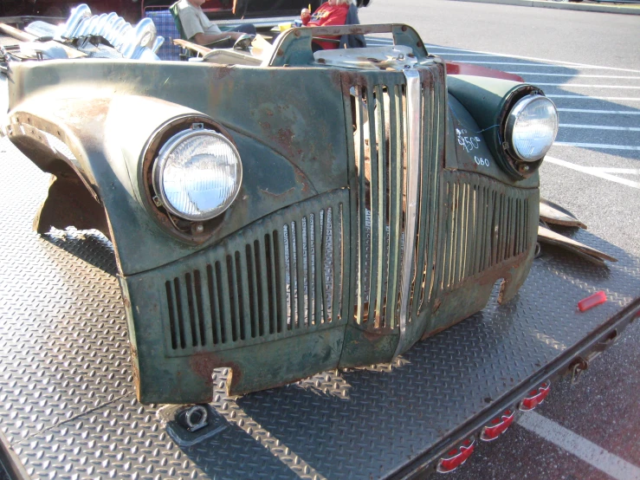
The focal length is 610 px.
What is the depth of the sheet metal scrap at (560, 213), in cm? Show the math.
Edges: (539, 206), (586, 228)
Actual span ≈ 27.8 cm
Apparent span = √((586 − 539)² + (228 − 206)²) = 52 px
Distance from the camera = focal length × actual span ÷ apparent span = 610 × 27.8 ÷ 52 = 326.1 cm
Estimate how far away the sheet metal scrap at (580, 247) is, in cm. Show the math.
Edges: (538, 227), (616, 261)
Actual span ≈ 40.3 cm
Apparent span = √((616 − 538)² + (261 − 227)²) = 85 px
Distance from the camera = focal length × actual span ÷ apparent span = 610 × 40.3 ÷ 85 = 289.2 cm
